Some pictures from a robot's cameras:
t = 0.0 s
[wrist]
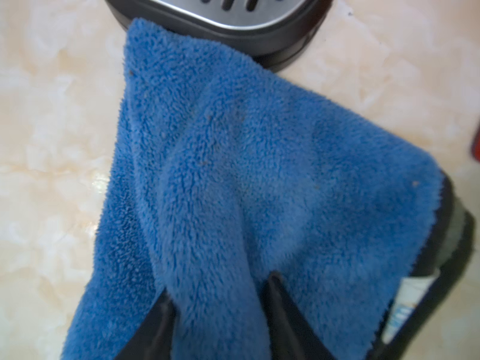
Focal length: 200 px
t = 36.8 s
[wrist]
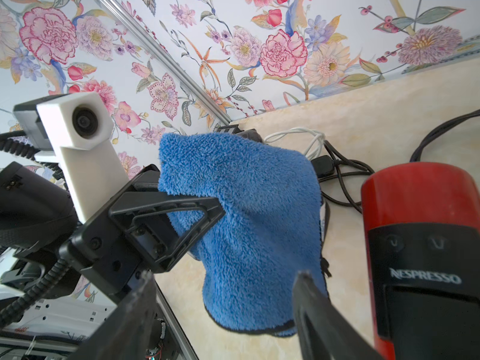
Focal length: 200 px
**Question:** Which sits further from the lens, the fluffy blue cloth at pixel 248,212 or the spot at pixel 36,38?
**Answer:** The spot at pixel 36,38.

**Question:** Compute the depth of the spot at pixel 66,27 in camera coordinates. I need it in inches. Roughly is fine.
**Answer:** Around 24 inches.

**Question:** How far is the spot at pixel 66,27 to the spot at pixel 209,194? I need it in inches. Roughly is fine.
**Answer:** Around 35 inches.

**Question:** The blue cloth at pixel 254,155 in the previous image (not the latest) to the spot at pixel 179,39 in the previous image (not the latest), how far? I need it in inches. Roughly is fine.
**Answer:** Around 2 inches.

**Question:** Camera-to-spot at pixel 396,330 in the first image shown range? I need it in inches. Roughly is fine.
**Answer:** Around 4 inches.

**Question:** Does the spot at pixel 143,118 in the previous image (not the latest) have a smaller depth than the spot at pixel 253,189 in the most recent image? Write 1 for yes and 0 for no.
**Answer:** 1

